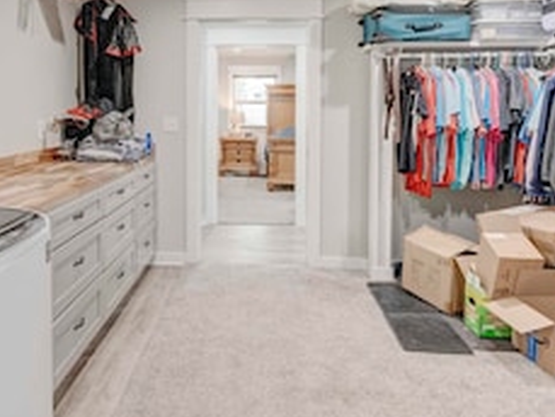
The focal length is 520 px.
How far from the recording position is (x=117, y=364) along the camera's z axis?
103 inches

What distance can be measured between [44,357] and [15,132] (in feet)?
6.16

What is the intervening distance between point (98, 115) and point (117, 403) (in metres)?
2.03

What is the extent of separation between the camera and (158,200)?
4.21m

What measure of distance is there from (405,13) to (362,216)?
159 cm

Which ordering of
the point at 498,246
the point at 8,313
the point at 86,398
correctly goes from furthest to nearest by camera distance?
the point at 498,246
the point at 86,398
the point at 8,313

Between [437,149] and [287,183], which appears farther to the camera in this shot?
[287,183]

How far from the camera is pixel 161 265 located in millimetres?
4245

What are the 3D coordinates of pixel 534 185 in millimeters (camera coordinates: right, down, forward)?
(1508, -200, 3442)

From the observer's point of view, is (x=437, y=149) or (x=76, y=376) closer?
(x=76, y=376)

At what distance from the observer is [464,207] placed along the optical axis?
4.18m

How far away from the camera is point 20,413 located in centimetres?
132

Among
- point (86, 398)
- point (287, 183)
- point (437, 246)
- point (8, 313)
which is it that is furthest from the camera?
point (287, 183)

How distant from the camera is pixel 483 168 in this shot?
12.1 feet

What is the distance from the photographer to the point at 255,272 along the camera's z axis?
4.16 m

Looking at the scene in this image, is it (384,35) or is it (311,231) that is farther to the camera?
(311,231)

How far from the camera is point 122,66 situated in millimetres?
3830

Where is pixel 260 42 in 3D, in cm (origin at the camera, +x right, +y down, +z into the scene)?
(-24, -198, 586)

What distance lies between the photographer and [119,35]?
364 centimetres

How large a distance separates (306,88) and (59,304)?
2709 millimetres

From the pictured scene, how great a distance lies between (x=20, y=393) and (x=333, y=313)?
2.31m

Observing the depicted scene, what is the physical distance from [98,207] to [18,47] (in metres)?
1.12

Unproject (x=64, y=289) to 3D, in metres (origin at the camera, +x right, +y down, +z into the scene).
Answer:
(-0.91, 0.32, 2.18)
